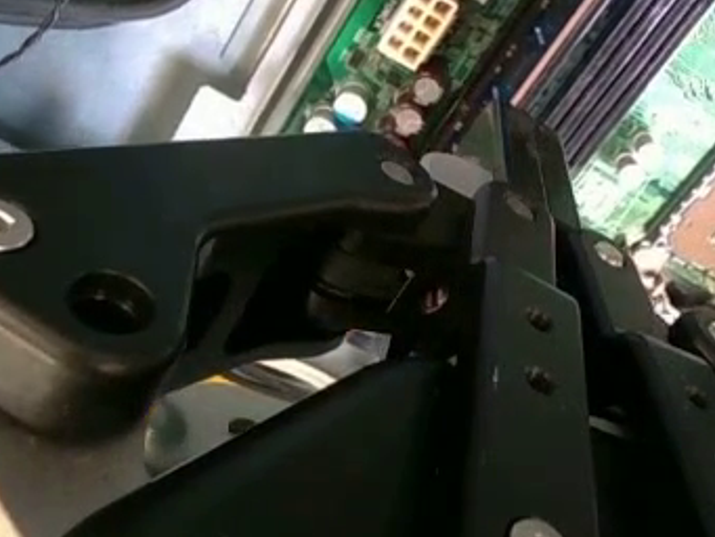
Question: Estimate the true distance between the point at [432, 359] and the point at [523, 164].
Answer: 5.2 cm

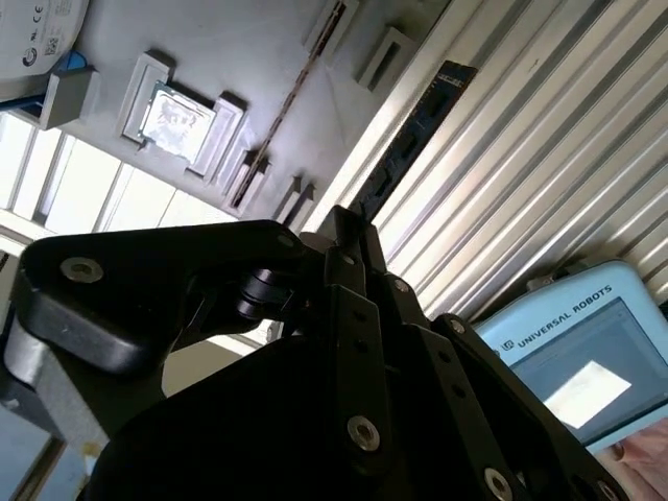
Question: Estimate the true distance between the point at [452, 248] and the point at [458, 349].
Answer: 22.6 cm

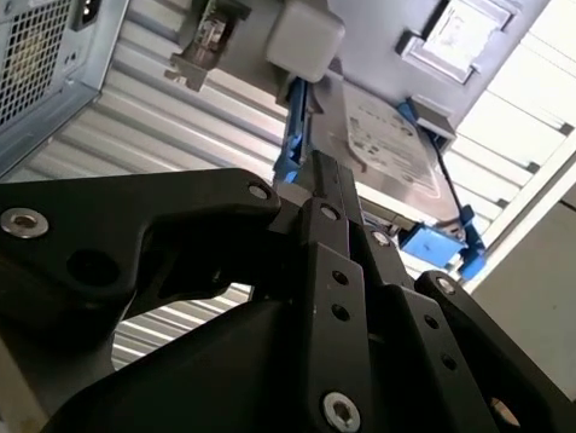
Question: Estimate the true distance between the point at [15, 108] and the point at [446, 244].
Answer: 24.4 cm

